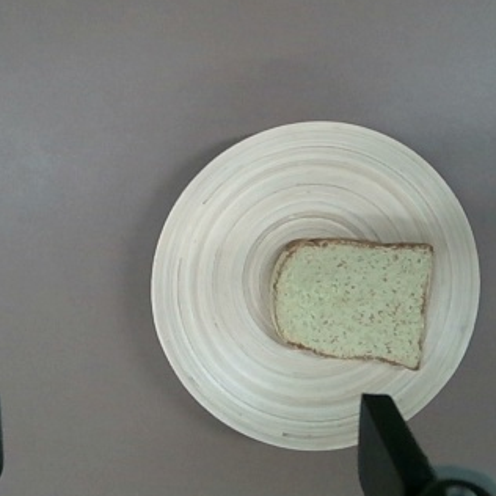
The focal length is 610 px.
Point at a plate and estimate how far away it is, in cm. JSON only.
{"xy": [214, 288], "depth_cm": 56.7}
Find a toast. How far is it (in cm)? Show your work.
Position in the image: (355, 300)
Endpoints: (272, 290), (427, 307)
Size in pixels = sqrt((427 - 272)^2 + (307 - 290)^2) = 156 px
Real size ≈ 14.2 cm
Depth = focal length * real size / size in pixels = 610 * 14.2 / 156 = 55.5 cm
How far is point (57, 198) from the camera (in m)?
0.571
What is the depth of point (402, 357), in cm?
55.8
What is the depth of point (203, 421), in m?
0.597
